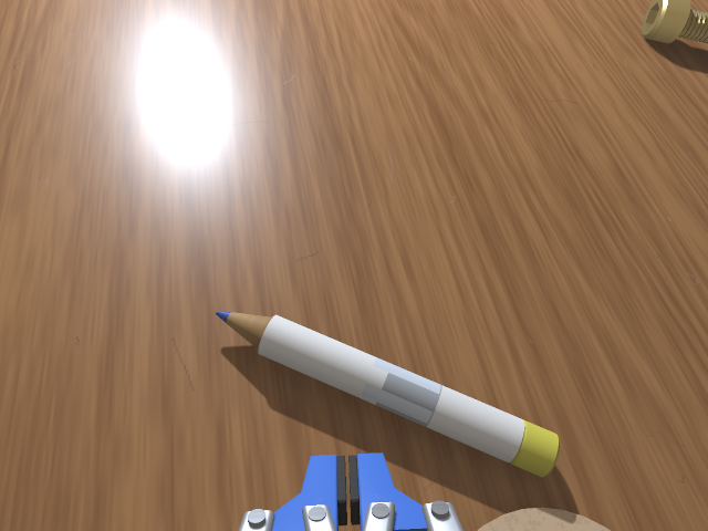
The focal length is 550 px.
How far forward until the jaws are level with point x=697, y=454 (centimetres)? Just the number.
4.4
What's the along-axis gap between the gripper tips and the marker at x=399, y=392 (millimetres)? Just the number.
41
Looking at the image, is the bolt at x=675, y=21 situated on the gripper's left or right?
right
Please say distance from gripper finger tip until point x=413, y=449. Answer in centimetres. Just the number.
5.2
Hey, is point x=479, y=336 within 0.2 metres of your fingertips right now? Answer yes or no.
yes
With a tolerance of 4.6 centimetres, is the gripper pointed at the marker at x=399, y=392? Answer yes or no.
yes
